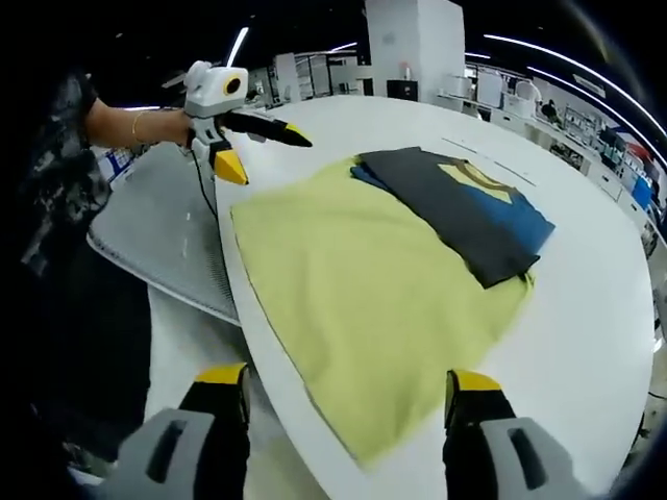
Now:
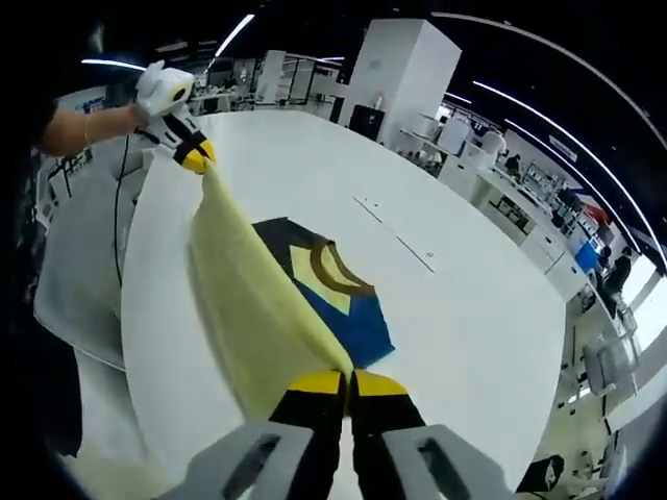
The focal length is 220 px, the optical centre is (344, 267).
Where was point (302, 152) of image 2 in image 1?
[369, 115]
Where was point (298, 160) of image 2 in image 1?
[371, 120]
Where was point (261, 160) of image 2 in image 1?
[335, 125]
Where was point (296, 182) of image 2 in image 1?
[382, 132]
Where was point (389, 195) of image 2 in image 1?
[468, 135]
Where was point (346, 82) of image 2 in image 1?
[368, 63]
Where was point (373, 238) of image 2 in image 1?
[477, 162]
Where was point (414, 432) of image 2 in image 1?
on the gripper
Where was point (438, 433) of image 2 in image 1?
on the gripper
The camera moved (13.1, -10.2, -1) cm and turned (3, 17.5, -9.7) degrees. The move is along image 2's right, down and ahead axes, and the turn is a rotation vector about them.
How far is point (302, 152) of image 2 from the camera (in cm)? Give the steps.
Same point in image 1: (369, 115)
Lens distortion: too large to triangulate
Depth ≈ 75.1 cm
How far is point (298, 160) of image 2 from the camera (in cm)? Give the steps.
Same point in image 1: (371, 120)
Lens distortion: too large to triangulate
Depth ≈ 68.0 cm
